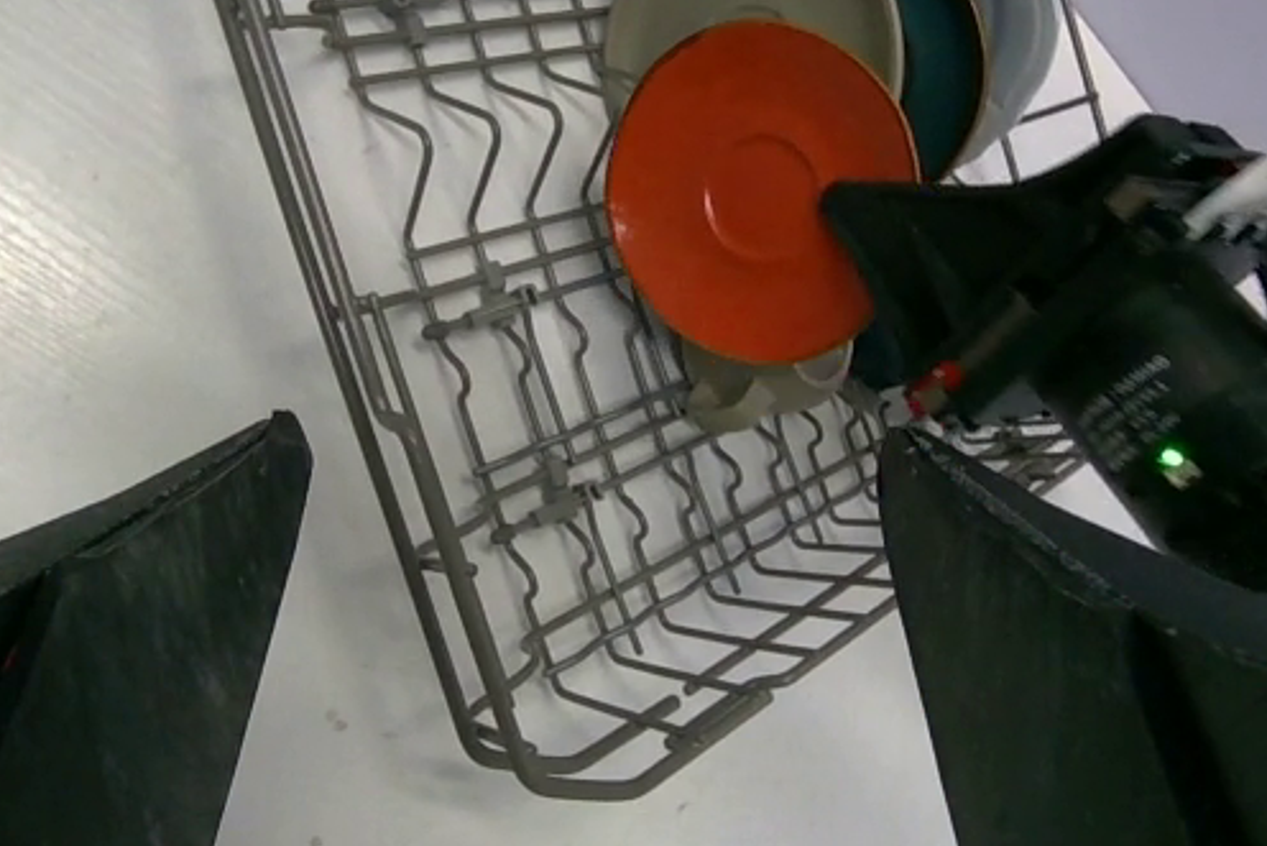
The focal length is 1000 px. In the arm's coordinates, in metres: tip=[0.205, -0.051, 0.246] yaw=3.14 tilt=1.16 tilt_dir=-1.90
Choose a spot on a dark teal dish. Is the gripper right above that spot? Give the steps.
Dark teal dish: pixel (943, 26)
Where the gripper would land: (193, 470)
Gap right in the image ≈ 0.250 m
Gap up in the image ≈ 0.187 m
Image right, in the arm's axes = (cos(yaw), sin(yaw)) = (cos(3.14), sin(3.14)) = (-1.000, 0.002)
Image up, in the arm's axes = (-sin(yaw), cos(yaw)) = (-0.002, -1.000)
Move = gap right × image right + gap up × image up = 0.250 × (-1.000, 0.002) + 0.187 × (-0.002, -1.000) = (-0.250, -0.186) m
Target = tip + move = (0.205, -0.051) + (-0.250, -0.186) = (-0.045, -0.237) m
Length of the move = √((-0.250)² + (-0.186)²) = 0.312 m
Lined up (within 0.02 m)? 0.312 ≥ 0.02, so no
